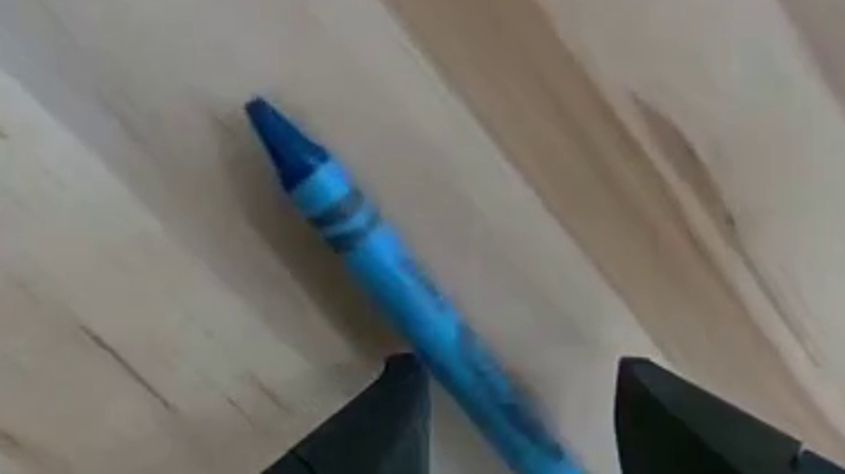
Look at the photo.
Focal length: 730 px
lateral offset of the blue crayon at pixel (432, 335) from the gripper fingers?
1.5 cm to the left
